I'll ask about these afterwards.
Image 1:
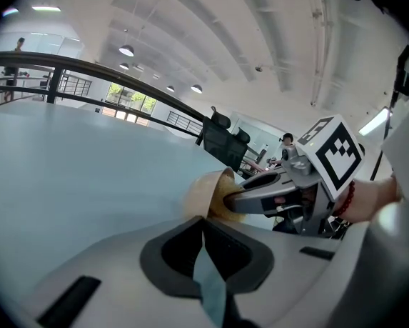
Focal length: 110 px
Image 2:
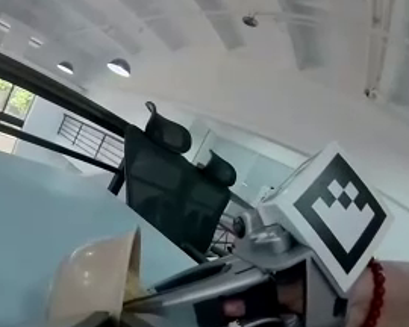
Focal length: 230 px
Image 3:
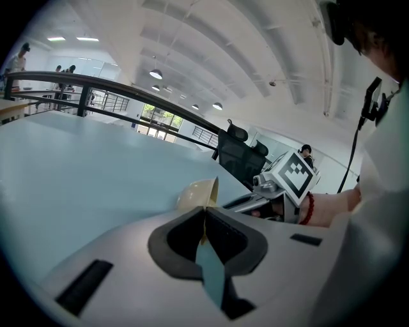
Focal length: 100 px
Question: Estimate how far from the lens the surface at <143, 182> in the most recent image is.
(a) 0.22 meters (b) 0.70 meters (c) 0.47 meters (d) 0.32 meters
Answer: a

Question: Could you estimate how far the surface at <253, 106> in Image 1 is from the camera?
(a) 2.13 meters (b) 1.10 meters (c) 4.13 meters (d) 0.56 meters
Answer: c

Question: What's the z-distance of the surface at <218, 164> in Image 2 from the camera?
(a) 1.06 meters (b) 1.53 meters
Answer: b

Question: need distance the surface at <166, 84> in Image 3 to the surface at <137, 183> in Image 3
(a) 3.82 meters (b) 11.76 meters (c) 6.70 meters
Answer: c

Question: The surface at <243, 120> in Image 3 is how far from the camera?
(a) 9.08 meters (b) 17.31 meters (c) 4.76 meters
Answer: c

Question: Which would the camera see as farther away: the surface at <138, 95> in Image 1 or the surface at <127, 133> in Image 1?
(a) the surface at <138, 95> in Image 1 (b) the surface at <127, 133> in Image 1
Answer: a

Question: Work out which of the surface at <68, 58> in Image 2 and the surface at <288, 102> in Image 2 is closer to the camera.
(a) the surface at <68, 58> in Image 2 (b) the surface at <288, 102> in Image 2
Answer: b

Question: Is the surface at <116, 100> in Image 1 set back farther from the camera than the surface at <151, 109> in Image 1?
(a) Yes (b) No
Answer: b

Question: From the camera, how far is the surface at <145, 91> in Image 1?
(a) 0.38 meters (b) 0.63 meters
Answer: b

